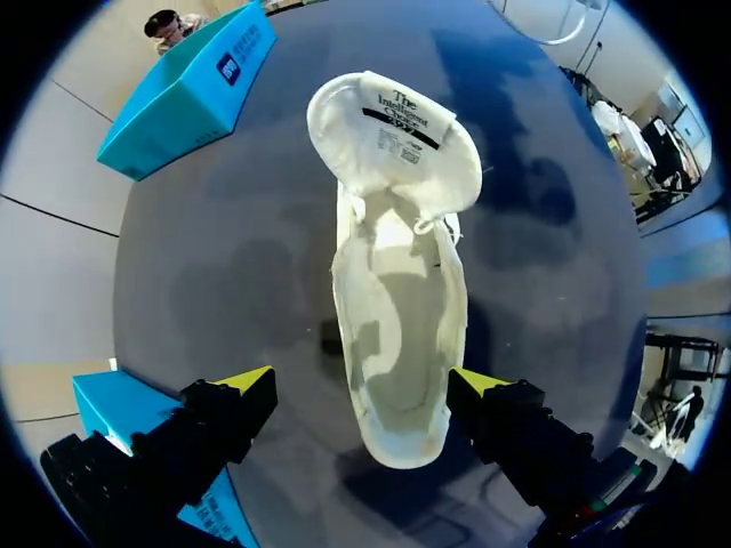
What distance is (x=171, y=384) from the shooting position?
0.827 ft

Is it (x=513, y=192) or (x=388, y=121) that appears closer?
(x=388, y=121)

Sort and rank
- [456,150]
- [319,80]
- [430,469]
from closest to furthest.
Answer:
[456,150]
[430,469]
[319,80]

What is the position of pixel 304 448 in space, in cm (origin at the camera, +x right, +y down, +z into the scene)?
(-6.6, 18.9, 21.8)

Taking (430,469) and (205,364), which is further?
(205,364)

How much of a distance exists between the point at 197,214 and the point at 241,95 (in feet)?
0.72

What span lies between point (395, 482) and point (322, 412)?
0.400 feet

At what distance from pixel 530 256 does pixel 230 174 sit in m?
0.38

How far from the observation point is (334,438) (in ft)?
0.71

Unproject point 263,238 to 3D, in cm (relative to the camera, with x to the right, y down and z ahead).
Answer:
(-11.2, -4.7, 25.2)

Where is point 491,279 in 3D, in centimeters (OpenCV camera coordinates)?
(12.6, -0.1, 21.3)

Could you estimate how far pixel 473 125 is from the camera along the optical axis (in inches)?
9.22

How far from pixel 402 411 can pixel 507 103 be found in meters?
0.42

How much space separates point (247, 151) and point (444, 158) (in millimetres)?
299

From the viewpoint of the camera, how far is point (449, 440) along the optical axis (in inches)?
7.84

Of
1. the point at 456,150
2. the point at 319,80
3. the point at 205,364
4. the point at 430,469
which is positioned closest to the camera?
the point at 456,150

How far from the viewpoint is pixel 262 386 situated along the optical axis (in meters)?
0.09

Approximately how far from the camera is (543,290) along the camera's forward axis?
20.3cm

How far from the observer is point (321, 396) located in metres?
0.22

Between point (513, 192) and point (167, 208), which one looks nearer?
point (513, 192)

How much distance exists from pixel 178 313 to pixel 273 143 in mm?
265

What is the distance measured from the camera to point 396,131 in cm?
9.1

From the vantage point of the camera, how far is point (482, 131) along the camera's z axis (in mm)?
231
